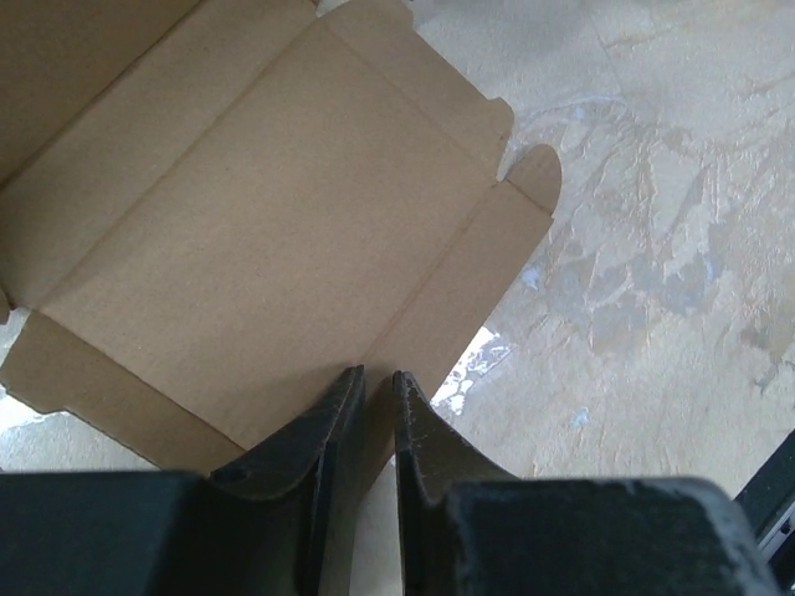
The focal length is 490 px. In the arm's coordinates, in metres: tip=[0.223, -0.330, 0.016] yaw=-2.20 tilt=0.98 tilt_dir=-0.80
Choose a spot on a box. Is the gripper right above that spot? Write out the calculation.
Box: at (255, 201)
Spot straight below the gripper: (375, 381)
Offset right in the picture ≈ -0.039 m
Offset up in the picture ≈ 0.055 m
Picture right, in the arm's axes = (cos(yaw), sin(yaw)) = (cos(-2.20), sin(-2.20)) = (-0.589, -0.808)
Picture up, in the arm's axes = (-sin(yaw), cos(yaw)) = (0.808, -0.589)
Move = offset right * picture right + offset up * picture up = -0.039 * (-0.589, -0.808) + 0.055 * (0.808, -0.589) = (0.067, -0.001) m
New position = tip + move = (0.223, -0.330) + (0.067, -0.001) = (0.290, -0.331) m
Distance to move = sqrt(0.067^2 + (-0.001)^2) = 0.067 m
Lined up (within 0.02 m)? 0.067 >= 0.02, so no
